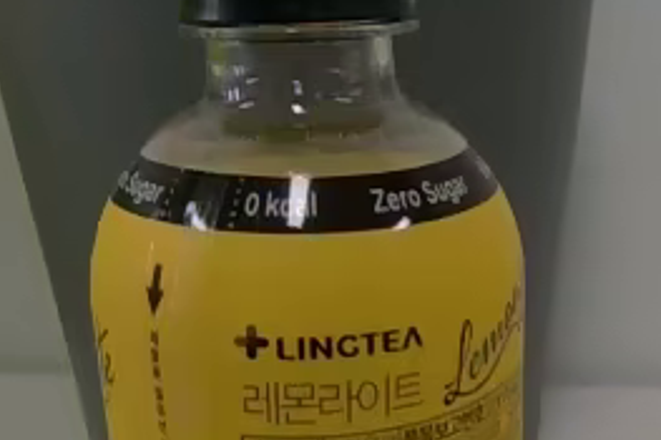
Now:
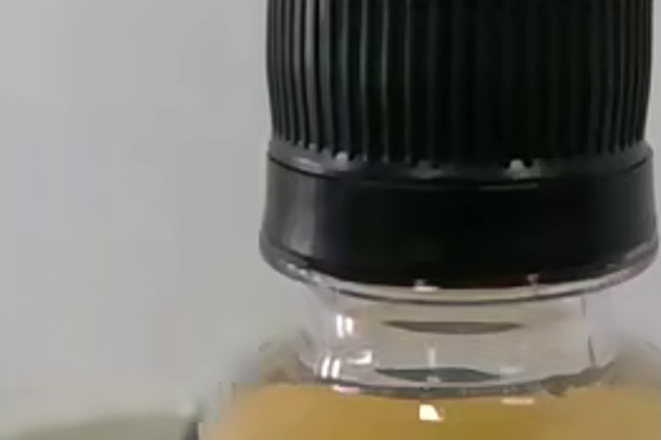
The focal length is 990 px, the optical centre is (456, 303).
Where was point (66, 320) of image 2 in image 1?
out of view
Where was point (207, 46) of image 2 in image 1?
out of view
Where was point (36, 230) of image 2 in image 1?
out of view
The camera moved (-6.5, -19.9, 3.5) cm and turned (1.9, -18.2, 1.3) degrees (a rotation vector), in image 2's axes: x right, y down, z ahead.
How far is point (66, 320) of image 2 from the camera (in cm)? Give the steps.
Same point in image 1: out of view, so can't triangulate
Estimated depth: about 45.8 cm
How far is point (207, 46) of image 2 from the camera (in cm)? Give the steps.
Same point in image 1: out of view, so can't triangulate
Estimated depth: about 39.9 cm
